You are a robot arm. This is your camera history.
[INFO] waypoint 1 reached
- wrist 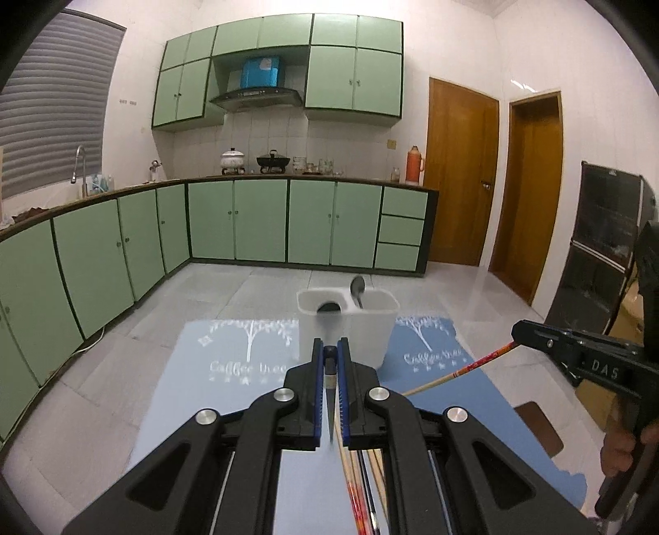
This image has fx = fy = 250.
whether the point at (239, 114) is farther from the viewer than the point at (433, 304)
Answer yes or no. yes
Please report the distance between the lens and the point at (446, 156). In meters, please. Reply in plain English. Somewhere near 2.16 m.
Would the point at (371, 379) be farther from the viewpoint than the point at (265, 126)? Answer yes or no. no
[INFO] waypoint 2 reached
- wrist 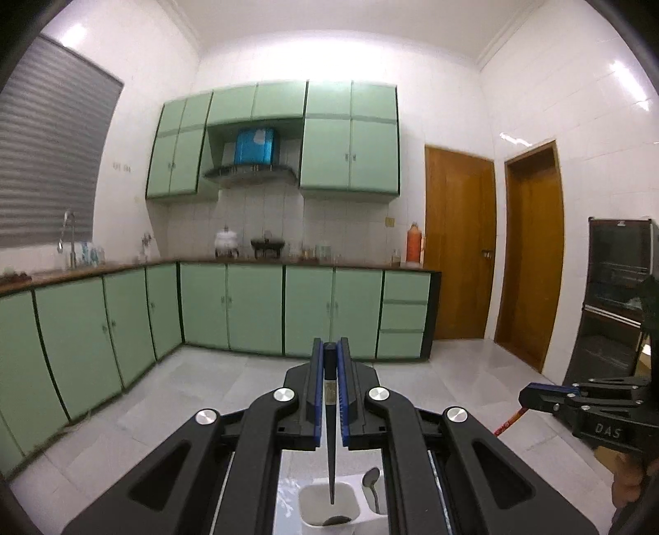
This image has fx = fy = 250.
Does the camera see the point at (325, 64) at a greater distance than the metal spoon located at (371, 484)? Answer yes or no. yes
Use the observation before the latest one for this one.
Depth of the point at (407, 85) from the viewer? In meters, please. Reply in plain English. 1.87 m, roughly.
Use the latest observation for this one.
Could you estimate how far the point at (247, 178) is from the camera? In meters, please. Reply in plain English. Around 2.00 m.
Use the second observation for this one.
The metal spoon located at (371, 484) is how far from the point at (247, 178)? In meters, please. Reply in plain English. Roughly 2.23 m in a straight line.
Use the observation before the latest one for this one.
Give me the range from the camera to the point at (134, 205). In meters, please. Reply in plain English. I'd say 1.21 m.
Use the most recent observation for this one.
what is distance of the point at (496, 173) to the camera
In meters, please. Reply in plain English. 2.18 m.
